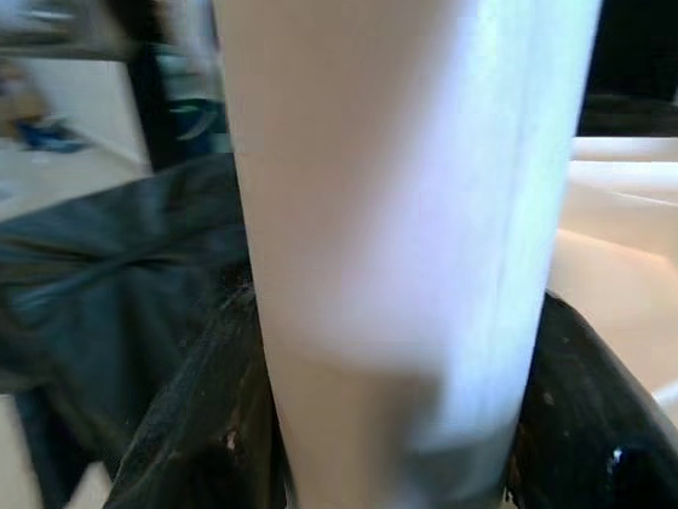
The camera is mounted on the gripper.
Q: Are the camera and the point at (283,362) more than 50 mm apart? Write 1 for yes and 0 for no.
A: 1
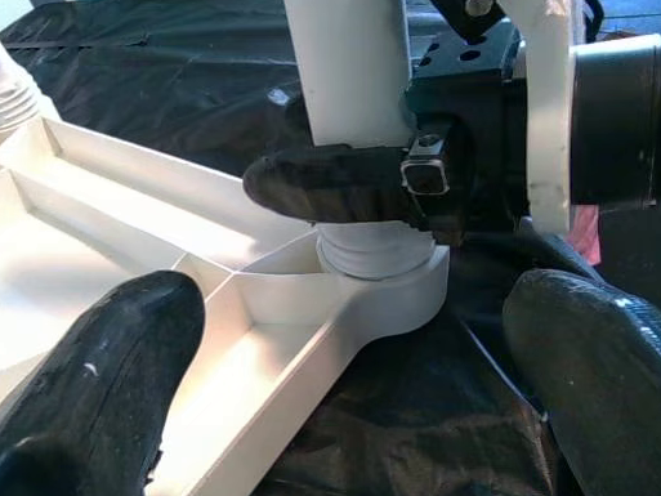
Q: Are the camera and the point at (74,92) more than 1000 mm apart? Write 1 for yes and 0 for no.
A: 0
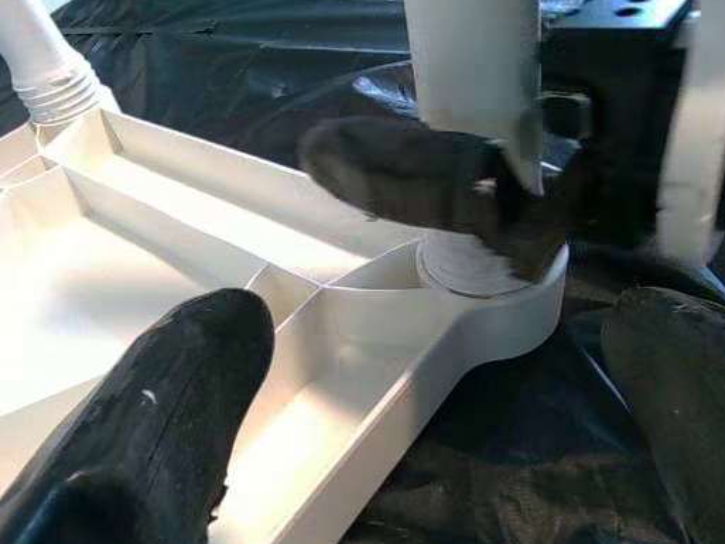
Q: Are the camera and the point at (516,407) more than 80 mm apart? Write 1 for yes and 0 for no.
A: 1
